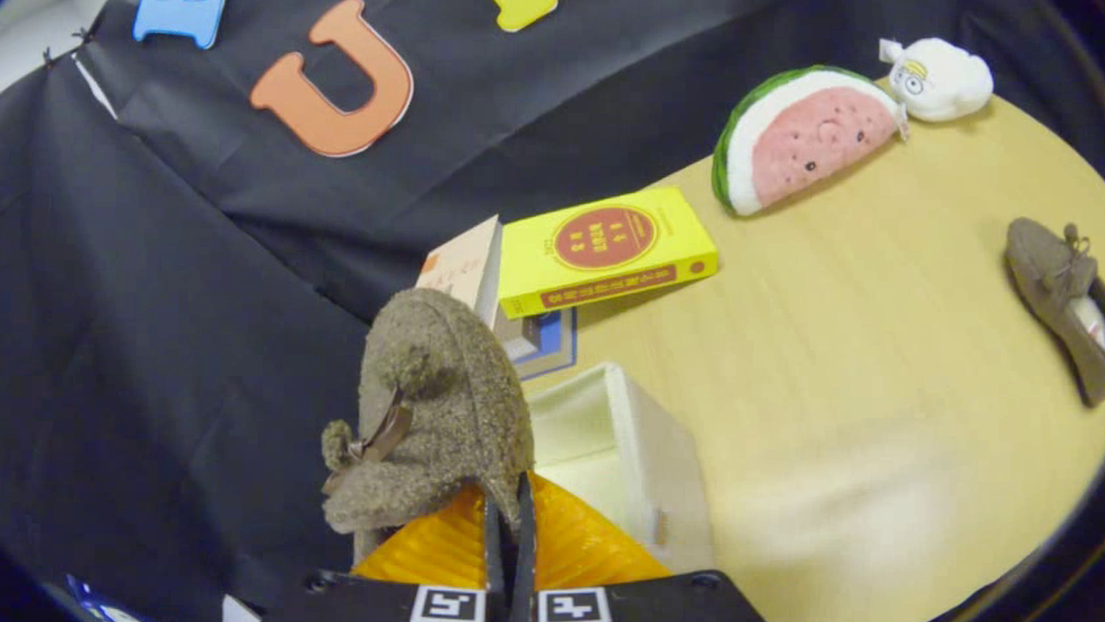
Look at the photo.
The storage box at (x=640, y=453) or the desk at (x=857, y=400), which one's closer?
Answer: The storage box is closer to the camera.
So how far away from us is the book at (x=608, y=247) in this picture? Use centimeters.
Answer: I'd estimate 51.2 centimeters.
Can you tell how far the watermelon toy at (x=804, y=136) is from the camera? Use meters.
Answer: Close to 0.399 meters.
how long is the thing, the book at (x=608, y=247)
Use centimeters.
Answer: 26.5 centimeters or so.
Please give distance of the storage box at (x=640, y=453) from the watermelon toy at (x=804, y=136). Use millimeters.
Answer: About 455 millimeters, straight-line.
